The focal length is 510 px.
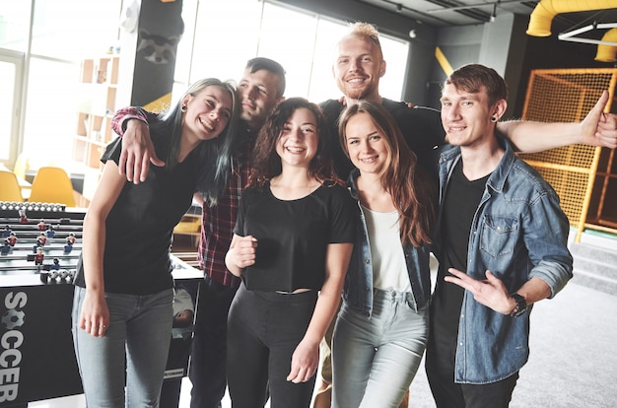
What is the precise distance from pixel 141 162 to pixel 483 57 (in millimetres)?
8487

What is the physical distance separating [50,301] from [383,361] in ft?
4.38

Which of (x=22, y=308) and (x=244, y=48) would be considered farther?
(x=244, y=48)

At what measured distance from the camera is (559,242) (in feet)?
5.73

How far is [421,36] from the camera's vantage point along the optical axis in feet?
33.0

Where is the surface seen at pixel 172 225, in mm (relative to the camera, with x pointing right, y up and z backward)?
(-505, -79, -1885)

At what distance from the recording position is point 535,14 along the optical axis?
267 inches

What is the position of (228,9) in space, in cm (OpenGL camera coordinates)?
(-129, 313, -814)

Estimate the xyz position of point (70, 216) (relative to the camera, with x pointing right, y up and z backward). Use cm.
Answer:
(-135, -7, -287)

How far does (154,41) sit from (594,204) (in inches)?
317

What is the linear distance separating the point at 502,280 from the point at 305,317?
0.73m

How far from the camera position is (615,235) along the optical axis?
322 inches

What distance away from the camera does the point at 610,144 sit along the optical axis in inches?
68.2

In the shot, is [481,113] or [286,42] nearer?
[481,113]

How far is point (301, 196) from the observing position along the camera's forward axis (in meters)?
1.85

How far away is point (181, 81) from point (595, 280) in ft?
23.4

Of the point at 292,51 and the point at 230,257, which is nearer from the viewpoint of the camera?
the point at 230,257

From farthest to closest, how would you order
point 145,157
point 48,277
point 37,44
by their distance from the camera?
point 37,44 → point 48,277 → point 145,157

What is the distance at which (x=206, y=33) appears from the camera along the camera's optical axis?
316 inches

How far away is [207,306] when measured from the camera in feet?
7.75

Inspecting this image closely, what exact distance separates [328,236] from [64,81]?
7.96 meters

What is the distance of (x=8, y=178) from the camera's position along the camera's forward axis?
4539 mm

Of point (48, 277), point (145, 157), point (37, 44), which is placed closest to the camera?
point (145, 157)
